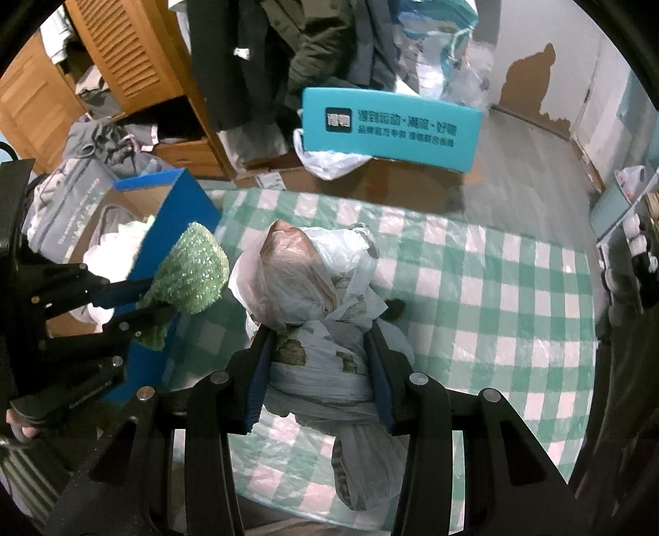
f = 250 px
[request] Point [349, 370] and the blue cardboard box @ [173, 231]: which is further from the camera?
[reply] The blue cardboard box @ [173, 231].
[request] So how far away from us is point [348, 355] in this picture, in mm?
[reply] 96 millimeters.
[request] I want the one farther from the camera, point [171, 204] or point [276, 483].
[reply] Point [171, 204].
